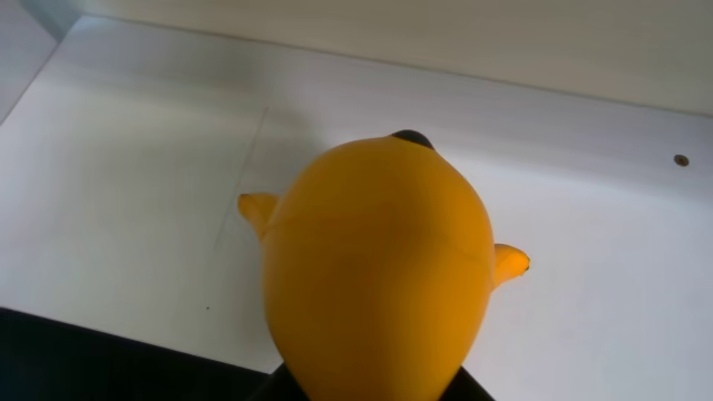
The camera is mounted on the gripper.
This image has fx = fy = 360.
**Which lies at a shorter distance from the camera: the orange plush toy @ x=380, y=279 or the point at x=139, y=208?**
the orange plush toy @ x=380, y=279

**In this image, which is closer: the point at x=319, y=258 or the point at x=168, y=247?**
the point at x=319, y=258

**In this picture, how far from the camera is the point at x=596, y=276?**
about 18.1 cm

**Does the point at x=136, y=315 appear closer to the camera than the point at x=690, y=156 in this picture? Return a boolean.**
true

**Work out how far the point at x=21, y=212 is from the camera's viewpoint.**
about 19.9 cm

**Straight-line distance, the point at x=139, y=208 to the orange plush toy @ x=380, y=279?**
about 18.0 cm

